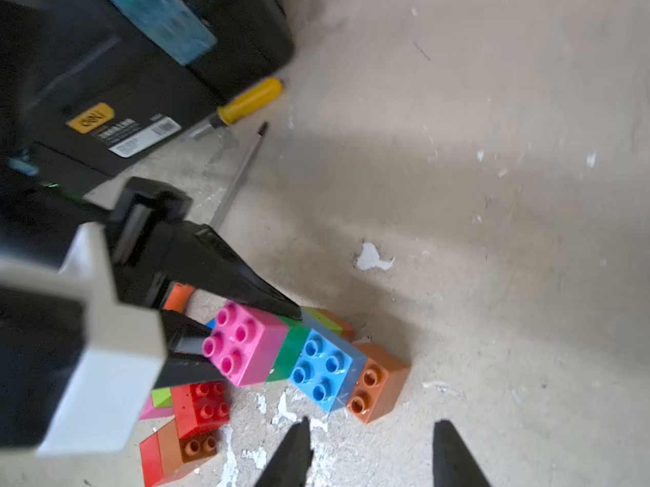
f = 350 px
The gripper's remaining advance to be level with the lego at [200, 400] is 12.2 centimeters.
Aligning the TCP with the pink brick at [241, 346] requires a shift to the left.
Moving straight along its axis, the tool tip reaches the level of the pink brick at [241, 346] after 7.2 centimeters.
Lining my fingers up with the lego at [200, 400] takes a sideways move of 12.9 centimeters left.
